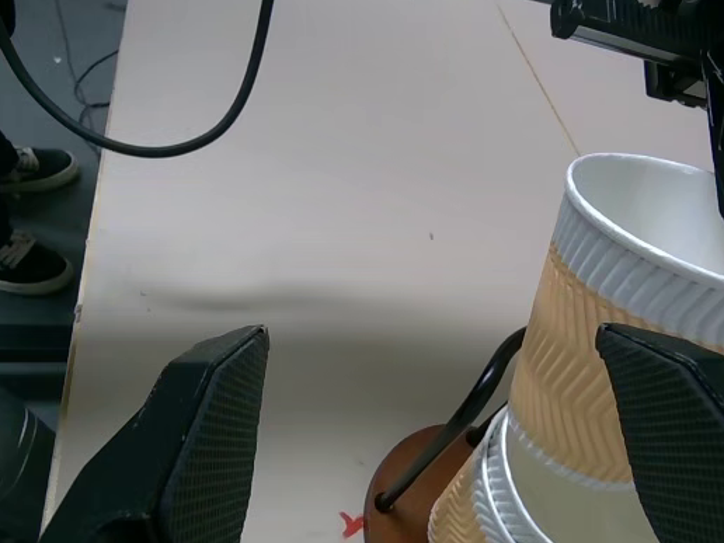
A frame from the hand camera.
What depth would a depth sensor at the camera report for point 87,371? Use centimeters. Roughly is fine.
The depth of point 87,371 is 28 centimetres.
How far into the scene is point 188,396, counting from the camera? Use centimeters. Roughly is fine.
Point 188,396 is at a depth of 7 centimetres.
does point 194,515 sit closer to the lens than point 132,372 does
Answer yes or no.
Yes
Which is closer: point 132,350, point 698,309?
Between point 132,350 and point 698,309, the lens is nearest to point 698,309.
What is the depth value of point 577,261? Use centimeters. Roughly is fine.
Point 577,261 has a depth from the camera of 13 centimetres.
How far is point 188,396 away from point 132,350? Use centimeters. Roughly is fine.
The distance from point 188,396 to point 132,350 is 24 centimetres.
